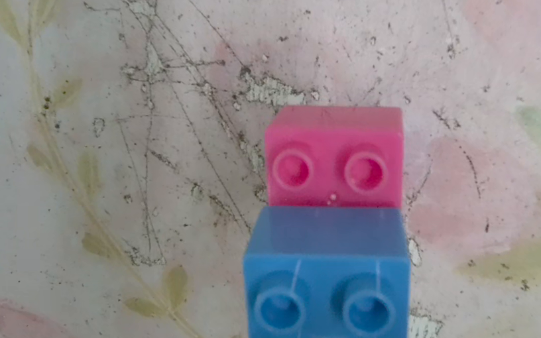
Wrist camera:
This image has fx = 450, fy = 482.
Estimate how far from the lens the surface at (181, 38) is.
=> roughly 22.5 centimeters
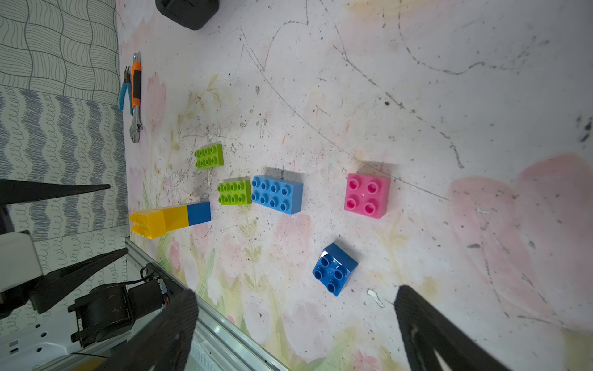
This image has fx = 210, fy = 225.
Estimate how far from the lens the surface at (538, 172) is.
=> roughly 12.9 centimeters
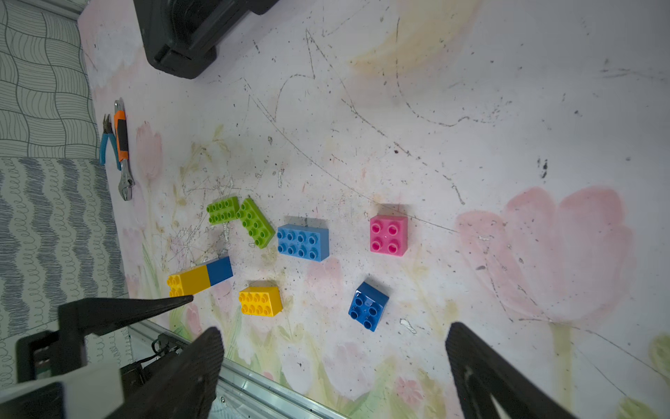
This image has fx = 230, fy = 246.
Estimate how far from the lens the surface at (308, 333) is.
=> roughly 31.6 centimeters
